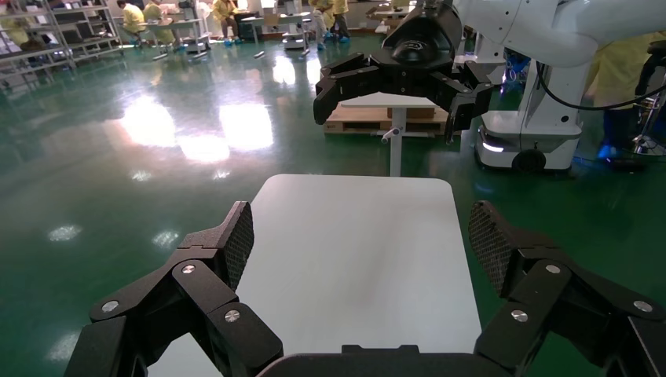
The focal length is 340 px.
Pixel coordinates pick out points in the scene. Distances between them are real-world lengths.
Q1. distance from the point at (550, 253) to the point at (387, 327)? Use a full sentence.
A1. A string stretched from the point at (550, 253) to the point at (387, 327) would measure 0.495 m.

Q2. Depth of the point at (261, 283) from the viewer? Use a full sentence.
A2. Looking through the camera, the point at (261, 283) is about 0.628 m away.

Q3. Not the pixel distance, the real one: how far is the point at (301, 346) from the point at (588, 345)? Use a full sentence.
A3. Between the point at (301, 346) and the point at (588, 345), the distance is 0.492 m.

